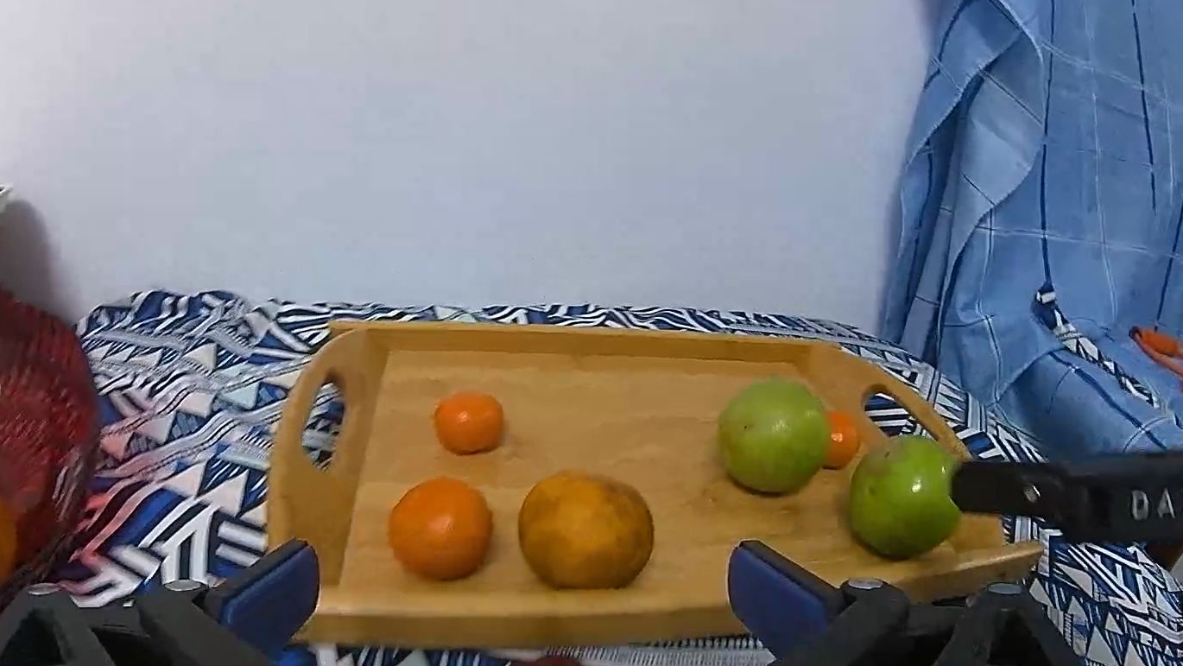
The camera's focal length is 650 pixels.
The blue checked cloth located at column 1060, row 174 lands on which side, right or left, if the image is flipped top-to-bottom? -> Right.
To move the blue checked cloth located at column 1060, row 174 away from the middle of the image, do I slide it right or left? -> Right.
